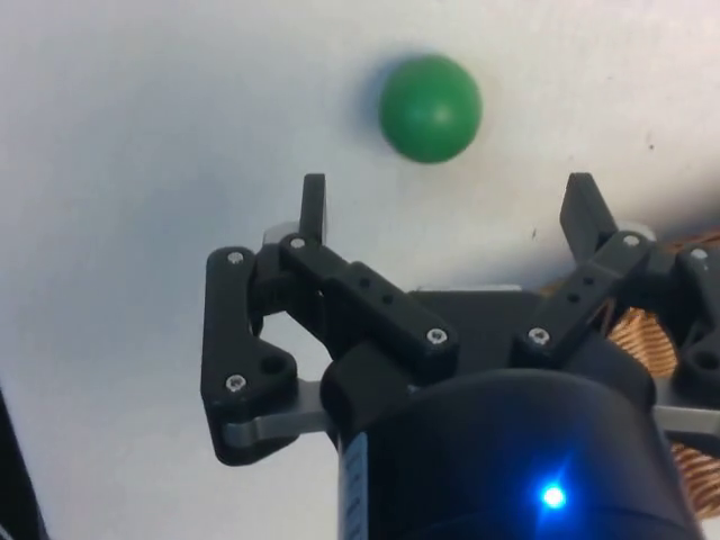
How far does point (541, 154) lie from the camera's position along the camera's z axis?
1.072 feet

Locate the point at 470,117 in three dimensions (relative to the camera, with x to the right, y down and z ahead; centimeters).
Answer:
(4.3, -6.5, 27.3)

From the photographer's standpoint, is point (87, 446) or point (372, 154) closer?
point (372, 154)

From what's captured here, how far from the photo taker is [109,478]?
49.5cm

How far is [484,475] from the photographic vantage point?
4.04 inches

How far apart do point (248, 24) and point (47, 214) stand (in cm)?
14.6

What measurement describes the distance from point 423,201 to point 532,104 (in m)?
0.069

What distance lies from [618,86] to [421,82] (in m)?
0.098

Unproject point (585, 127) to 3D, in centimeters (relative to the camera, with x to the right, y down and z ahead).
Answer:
(10.3, -7.1, 31.8)

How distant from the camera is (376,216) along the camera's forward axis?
1.145 ft

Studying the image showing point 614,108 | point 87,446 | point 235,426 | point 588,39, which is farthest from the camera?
point 87,446

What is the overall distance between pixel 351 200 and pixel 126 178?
0.110 metres

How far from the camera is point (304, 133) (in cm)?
31.9

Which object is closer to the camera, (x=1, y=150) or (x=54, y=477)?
(x=1, y=150)

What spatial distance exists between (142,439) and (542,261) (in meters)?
0.289

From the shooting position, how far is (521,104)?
1.018 feet

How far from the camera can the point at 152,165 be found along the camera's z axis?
13.00 inches

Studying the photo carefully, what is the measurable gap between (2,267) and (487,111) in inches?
10.45

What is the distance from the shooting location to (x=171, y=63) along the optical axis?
0.978ft

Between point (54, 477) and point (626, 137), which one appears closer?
point (626, 137)

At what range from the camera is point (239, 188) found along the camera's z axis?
0.338 meters

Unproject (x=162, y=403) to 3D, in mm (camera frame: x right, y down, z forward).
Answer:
(-128, 78, 442)

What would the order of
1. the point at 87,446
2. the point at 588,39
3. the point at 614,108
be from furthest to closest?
the point at 87,446 > the point at 614,108 > the point at 588,39
